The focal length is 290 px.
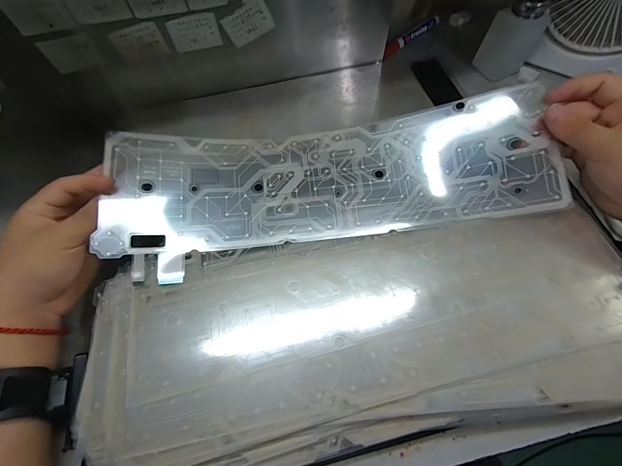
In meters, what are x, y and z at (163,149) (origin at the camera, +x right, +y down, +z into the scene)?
(-0.149, -0.084, 0.292)

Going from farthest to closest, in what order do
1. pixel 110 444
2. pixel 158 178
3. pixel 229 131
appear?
pixel 229 131
pixel 158 178
pixel 110 444

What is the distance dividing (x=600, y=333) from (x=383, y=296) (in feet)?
0.562

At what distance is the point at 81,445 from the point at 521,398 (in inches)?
13.03

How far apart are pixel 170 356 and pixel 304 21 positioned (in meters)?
0.422

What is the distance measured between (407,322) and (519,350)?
0.088 m

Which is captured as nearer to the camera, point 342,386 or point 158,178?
point 342,386

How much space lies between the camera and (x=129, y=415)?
21.4cm

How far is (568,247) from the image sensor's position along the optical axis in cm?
26.3

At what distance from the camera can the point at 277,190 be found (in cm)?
29.8

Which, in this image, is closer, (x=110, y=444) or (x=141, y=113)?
(x=110, y=444)

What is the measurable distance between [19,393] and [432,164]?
1.319 ft

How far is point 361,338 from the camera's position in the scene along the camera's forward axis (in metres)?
0.233

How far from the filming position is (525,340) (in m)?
0.231

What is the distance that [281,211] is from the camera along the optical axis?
0.290 metres

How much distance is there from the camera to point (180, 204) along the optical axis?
0.284 metres

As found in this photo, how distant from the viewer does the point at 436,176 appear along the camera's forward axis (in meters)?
0.291

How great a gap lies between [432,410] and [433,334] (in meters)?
0.055

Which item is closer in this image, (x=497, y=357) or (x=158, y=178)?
(x=497, y=357)

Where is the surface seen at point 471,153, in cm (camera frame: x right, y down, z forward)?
(15.6, -7.7, 28.5)

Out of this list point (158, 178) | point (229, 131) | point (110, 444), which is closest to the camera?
point (110, 444)

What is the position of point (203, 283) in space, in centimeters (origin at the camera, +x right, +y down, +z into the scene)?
(-9.8, 4.6, 26.2)

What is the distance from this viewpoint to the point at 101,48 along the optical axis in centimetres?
35.8
